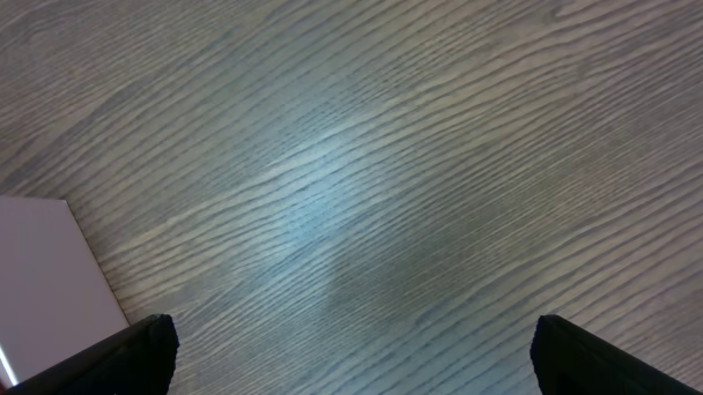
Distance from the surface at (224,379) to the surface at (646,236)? Taking depth into account, the surface at (646,236) and the surface at (224,379) are 35.8 cm apart.
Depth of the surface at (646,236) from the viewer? Seen from the camera, the surface at (646,236) lies at a depth of 29.9 cm.
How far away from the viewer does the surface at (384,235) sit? The surface at (384,235) is at a depth of 30.5 cm.
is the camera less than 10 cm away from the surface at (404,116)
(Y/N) N
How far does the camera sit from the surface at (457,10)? The depth at the surface at (457,10) is 31.6 cm.
